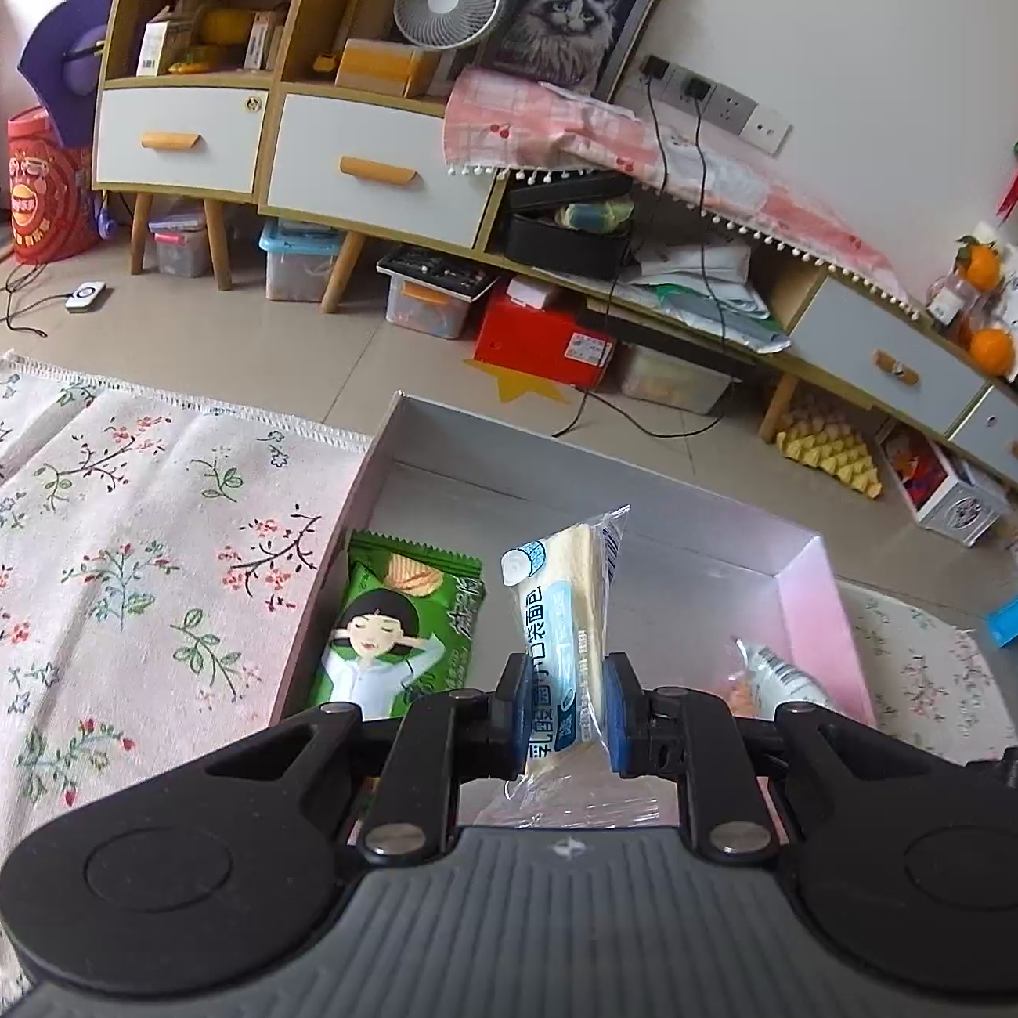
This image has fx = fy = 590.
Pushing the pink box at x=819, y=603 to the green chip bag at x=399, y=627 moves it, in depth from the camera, closer
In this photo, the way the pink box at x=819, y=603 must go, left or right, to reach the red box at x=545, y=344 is left.
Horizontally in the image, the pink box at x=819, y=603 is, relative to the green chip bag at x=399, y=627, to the right.
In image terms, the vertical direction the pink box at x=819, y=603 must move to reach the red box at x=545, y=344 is up.
